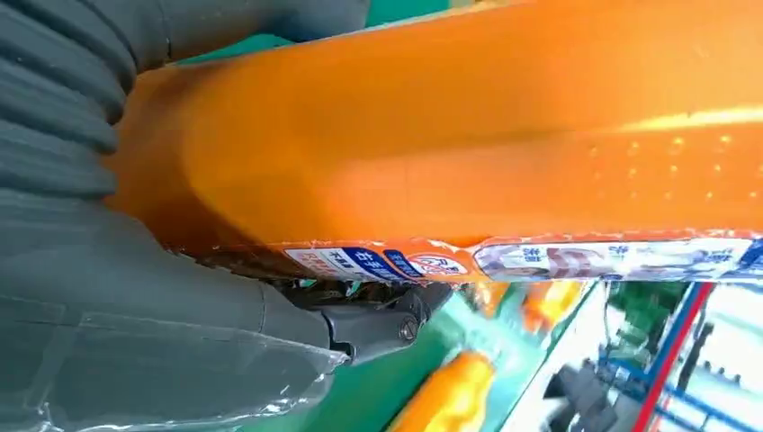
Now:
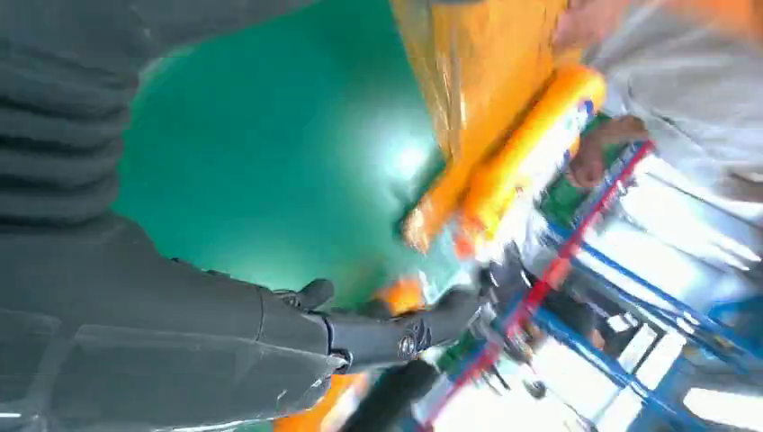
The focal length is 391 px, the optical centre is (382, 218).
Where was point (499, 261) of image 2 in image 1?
[572, 369]
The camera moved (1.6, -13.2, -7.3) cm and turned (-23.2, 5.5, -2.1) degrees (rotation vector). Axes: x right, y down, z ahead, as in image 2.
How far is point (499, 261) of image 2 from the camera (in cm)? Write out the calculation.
In image 1: (572, 369)
Lens distortion: small
Corrected for the turn = (572, 369) rotated by (23.2, -5.5, 2.1) degrees = (514, 207)
Parallax in y = 207 − 261 = -54 px
Pixels from centre = 207 − 218 = -11 px
Depth = (focal length × move down − pixels from centre × move ahead) / parallax = (391 × (-13.2) − (-11) × (-7.3)) / (-54) = (-5161.2 − 80.3) / (-54) = -5241.5 / (-54) = 97.1 cm
